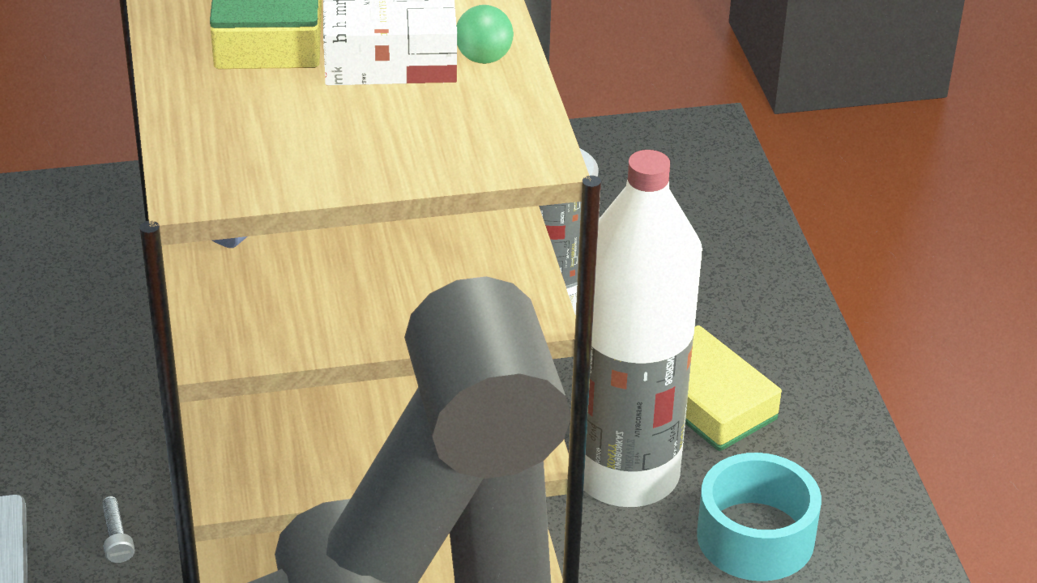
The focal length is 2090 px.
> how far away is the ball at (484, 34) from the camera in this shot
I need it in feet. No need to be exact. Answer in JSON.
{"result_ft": 5}
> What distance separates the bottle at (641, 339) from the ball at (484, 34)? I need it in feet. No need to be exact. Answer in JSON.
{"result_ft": 1}
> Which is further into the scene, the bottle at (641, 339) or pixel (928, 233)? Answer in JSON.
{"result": "pixel (928, 233)"}
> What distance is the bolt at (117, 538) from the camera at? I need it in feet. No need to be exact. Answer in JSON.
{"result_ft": 5}
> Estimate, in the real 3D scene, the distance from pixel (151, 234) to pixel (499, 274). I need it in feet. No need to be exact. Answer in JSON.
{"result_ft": 1}
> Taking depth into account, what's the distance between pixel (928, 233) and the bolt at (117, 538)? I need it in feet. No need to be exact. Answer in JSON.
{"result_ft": 6}
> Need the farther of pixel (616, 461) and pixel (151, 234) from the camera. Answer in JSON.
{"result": "pixel (616, 461)"}
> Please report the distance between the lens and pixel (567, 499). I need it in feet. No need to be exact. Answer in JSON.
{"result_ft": 5}
